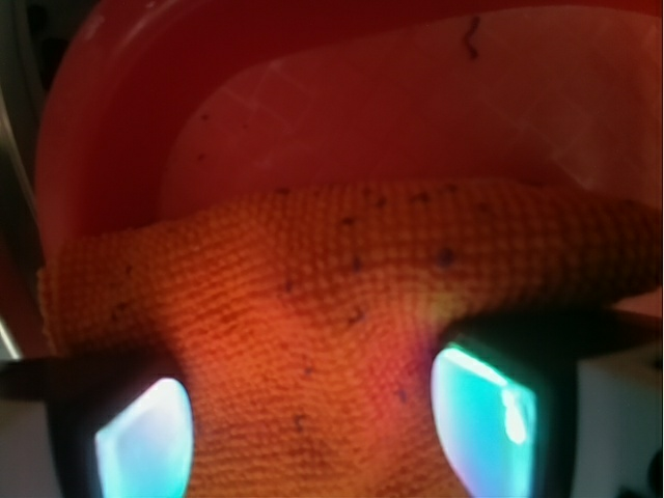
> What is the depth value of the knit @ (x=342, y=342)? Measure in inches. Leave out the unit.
2.4
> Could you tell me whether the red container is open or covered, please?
Open
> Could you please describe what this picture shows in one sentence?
A dimly lit close-up shows an orange textured cloth with dark specks lying in a red plastic container, with two shiny, bluish-green gripper fingertips at the bottom of the view.
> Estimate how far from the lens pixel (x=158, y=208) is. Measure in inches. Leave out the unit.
2.8
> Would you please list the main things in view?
Orange cloth, red container, two gripper fingers, dark specks
